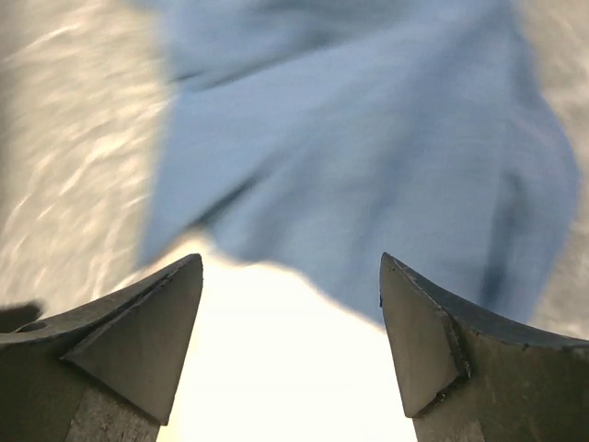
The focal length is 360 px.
Operator: What is the range offset of the surface at [415, 145] behind the surface at [569, 401] (inches)?
Robot: 10.7
Operator: What is the range offset of the surface at [50, 98] behind the surface at [412, 119] (inches)?
Robot: 3.6
Operator: What is the range offset of the surface at [231, 65] behind the surface at [485, 320] (inches)?
Robot: 10.9
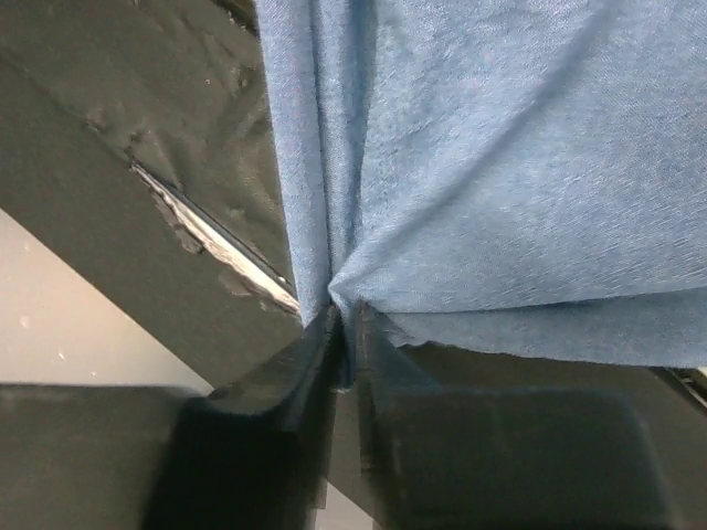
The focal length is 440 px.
Operator: What is the range offset of the surface at [69, 158] behind the surface at [272, 38] (inches)?
Robot: 1.7
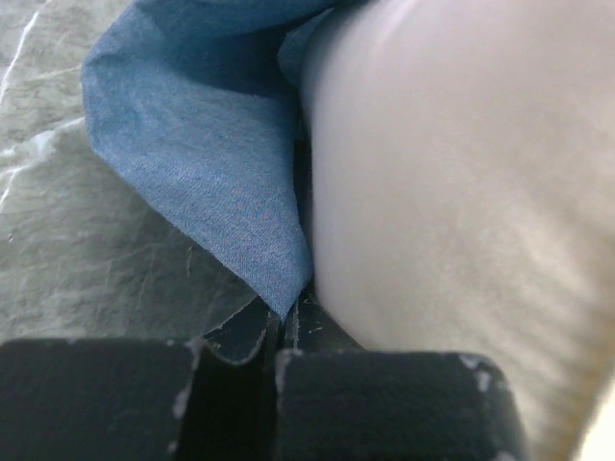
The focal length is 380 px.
Operator: What is the range offset of the surface at [76, 192] behind the surface at [433, 366] (inches)?
Robot: 8.4
